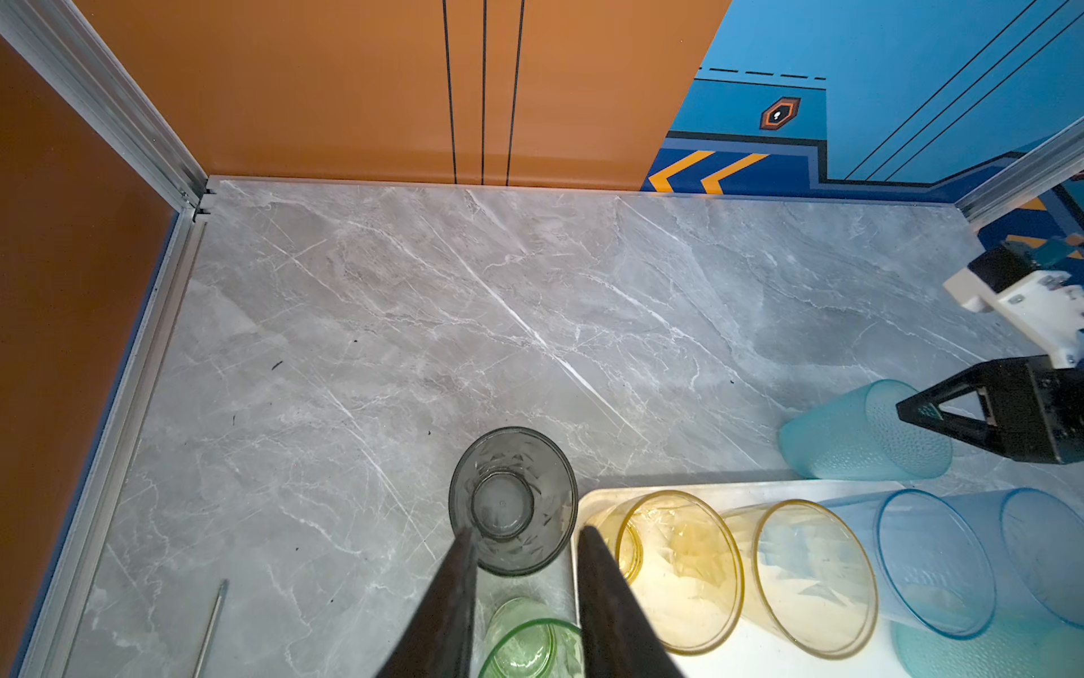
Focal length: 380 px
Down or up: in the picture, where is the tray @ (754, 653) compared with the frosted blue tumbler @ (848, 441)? down
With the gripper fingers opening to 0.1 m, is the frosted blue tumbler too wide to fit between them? No
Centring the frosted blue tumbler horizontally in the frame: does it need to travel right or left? left
